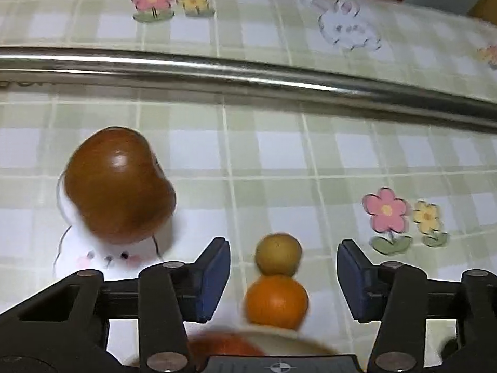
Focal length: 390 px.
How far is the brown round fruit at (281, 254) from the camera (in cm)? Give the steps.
True size ~ 2.8 cm
Endpoints: (255, 253), (301, 255)
Size in pixels = sqrt((301 - 255)**2 + (255 - 253)**2) = 46 px
Depth = focal length * true size / size in pixels = 390 * 2.8 / 46 = 23.7 cm
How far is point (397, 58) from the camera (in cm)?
40.1
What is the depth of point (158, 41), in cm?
31.2
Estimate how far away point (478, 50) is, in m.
0.480
